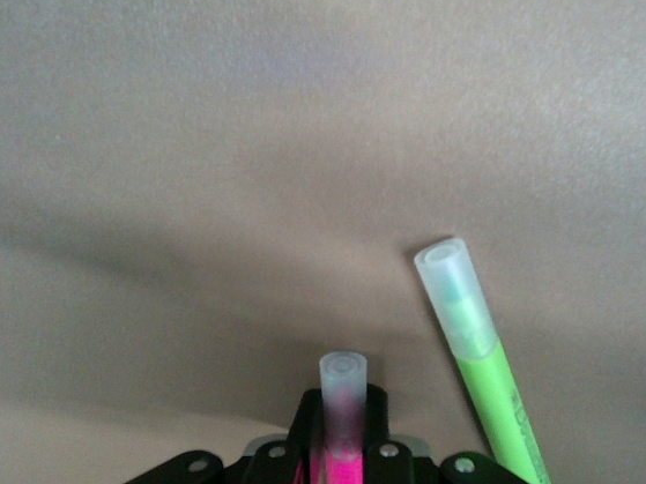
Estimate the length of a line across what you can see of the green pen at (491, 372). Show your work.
Physical span ≈ 1.5 cm
Opposite edges: (465, 382), (510, 366)
Span in the image = √((510 - 465)² + (382 - 366)²) = 48 px
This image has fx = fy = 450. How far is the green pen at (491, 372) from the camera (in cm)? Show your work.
Depth = focal length × physical span / span in the image = 450 × 1.5 / 48 = 14.1 cm
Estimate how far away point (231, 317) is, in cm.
14.3
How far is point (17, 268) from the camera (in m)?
0.14
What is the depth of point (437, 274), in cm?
12.6
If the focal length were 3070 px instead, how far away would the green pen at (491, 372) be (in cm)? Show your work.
Depth = focal length × physical span / span in the image = 3070 × 1.5 / 48 = 95.9 cm
